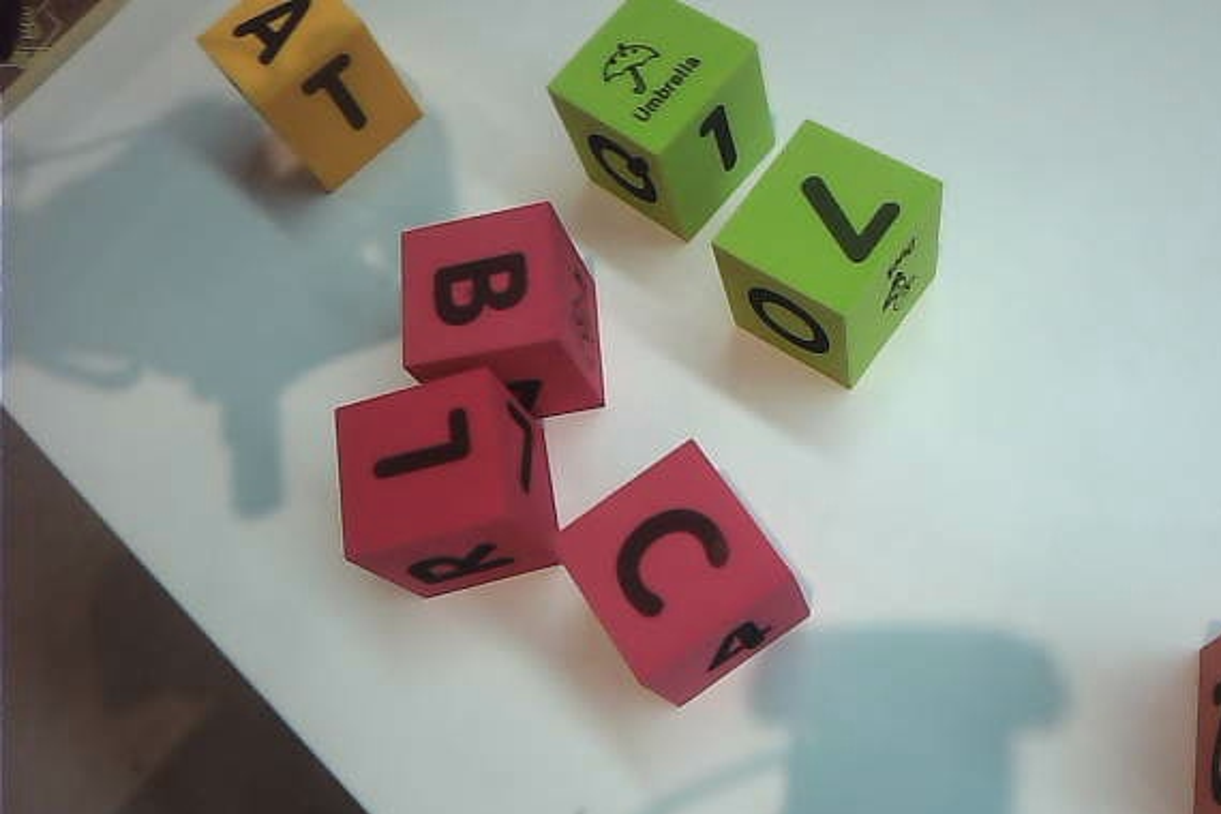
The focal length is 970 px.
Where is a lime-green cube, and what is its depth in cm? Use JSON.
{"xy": [825, 255], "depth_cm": 28.5}
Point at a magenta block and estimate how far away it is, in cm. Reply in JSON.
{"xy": [673, 566], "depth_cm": 26.5}
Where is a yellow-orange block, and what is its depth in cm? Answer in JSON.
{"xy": [303, 58], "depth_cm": 35.5}
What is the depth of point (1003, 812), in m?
0.28
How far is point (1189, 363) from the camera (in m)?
0.31
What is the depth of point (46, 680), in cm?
126.1
